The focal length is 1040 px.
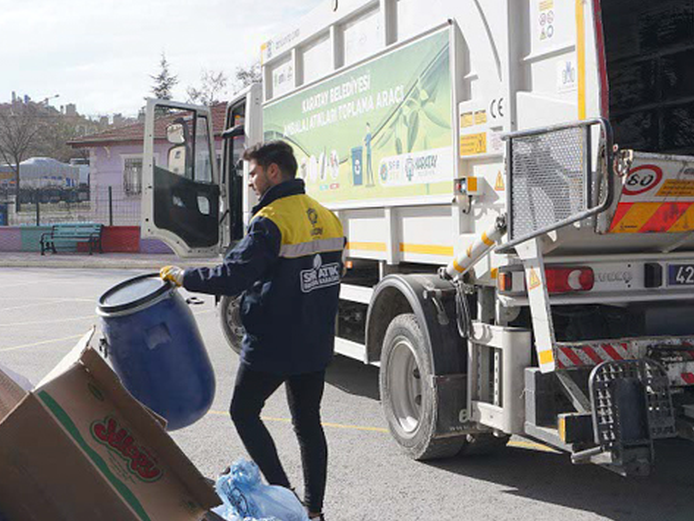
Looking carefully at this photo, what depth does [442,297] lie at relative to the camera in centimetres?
550

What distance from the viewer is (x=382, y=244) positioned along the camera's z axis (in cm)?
639

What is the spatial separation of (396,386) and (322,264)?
1.68 m

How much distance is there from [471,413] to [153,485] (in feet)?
9.47

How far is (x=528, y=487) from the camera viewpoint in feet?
18.0

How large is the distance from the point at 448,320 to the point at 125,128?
34.6 m

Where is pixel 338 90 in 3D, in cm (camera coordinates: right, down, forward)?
(-7, -116, 701)

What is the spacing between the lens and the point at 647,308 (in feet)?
16.7

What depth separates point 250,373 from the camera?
4464 millimetres

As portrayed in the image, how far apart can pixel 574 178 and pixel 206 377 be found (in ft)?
5.74

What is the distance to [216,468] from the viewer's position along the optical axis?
5726mm

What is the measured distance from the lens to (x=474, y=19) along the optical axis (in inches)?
206

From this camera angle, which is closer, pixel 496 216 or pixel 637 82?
pixel 496 216

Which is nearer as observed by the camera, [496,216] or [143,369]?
[143,369]

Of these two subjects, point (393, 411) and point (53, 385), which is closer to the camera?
point (53, 385)

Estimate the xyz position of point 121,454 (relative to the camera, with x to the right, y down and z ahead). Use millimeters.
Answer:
(-598, 509, 2714)

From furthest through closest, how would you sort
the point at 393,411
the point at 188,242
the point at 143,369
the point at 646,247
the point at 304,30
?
the point at 188,242
the point at 304,30
the point at 393,411
the point at 646,247
the point at 143,369

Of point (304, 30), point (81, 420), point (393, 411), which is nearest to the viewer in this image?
point (81, 420)

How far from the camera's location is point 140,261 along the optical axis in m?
24.0

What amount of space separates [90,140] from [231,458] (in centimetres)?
3229

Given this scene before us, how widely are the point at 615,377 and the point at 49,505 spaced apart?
2.67 metres

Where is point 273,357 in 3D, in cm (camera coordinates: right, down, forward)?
(-32, 41, 440)

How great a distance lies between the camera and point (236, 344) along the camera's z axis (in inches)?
364
